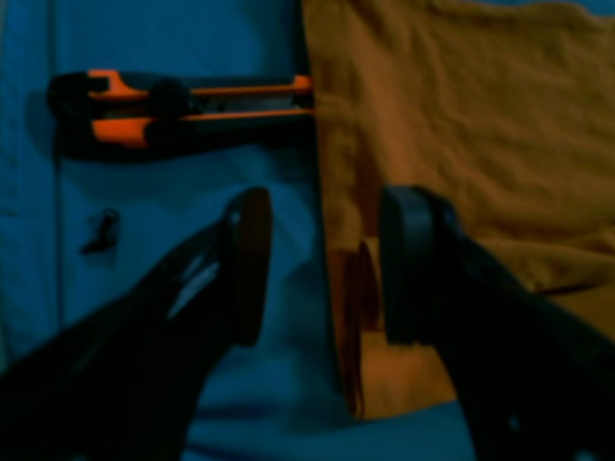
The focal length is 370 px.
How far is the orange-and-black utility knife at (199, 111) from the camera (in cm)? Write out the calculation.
Real size: about 13.5 cm
Edge pixels: (49, 107), (312, 114)
Size in the image = sqrt((312 - 49)^2 + (114 - 107)^2) = 263 px
Distance from the camera = focal length * real size / size in the image = 370 * 13.5 / 263 = 19.0 cm
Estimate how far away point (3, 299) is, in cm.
16.7
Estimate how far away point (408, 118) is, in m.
0.223
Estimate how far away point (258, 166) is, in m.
0.213
